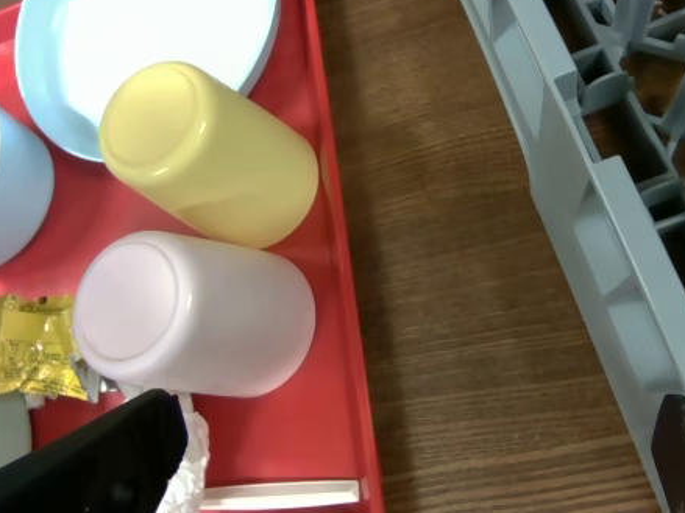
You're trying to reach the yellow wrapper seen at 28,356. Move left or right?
left
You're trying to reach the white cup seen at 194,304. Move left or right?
left
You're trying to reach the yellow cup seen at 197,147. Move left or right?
left
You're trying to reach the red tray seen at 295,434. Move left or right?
left
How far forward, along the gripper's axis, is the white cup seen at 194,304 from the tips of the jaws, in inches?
roughly 3 in
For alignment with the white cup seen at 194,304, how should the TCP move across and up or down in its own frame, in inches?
left: 3 in, then down: 1 in
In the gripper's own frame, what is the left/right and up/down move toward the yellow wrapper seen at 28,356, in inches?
left: 7 in, then down: 3 in
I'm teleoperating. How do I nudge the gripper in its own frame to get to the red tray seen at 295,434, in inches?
left: 2 in, then down: 5 in, then forward: 4 in
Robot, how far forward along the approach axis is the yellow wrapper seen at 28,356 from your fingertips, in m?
roughly 0.12 m
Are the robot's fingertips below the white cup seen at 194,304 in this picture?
yes
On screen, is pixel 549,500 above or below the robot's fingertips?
below
